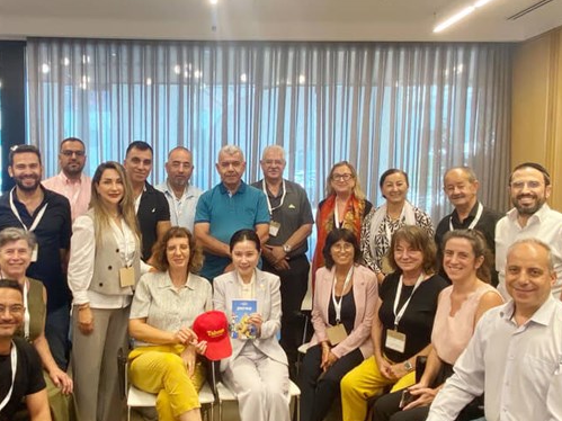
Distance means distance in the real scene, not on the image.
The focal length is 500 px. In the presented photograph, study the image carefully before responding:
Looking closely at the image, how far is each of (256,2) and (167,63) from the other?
1.39 meters

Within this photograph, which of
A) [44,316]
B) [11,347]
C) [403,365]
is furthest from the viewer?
[403,365]

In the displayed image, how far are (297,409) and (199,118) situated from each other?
11.8 feet

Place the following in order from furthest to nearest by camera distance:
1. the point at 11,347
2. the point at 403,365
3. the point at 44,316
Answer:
the point at 403,365
the point at 44,316
the point at 11,347

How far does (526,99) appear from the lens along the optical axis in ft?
18.6

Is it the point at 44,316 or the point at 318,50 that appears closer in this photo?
the point at 44,316

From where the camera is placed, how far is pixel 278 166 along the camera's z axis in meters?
3.73

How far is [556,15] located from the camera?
5001 millimetres

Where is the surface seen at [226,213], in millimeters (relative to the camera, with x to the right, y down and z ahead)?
(-372, 16, 3339)

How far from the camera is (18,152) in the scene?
2.70 metres

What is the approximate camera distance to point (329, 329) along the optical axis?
3.11 meters

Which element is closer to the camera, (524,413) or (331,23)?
(524,413)

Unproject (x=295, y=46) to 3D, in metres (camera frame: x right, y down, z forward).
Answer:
(0.15, -1.84, 5.53)

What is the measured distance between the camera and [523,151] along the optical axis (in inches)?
227

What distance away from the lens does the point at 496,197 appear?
19.7ft

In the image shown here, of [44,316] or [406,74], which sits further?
[406,74]

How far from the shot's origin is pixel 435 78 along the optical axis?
19.1 ft

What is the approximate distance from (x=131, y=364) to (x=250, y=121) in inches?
140

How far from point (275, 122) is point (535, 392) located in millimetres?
4074

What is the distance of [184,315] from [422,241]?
137 centimetres

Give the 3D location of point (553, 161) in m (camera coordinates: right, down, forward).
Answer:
(2.66, -0.50, 5.29)

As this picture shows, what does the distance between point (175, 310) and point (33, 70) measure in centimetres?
372

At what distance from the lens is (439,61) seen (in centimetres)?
581
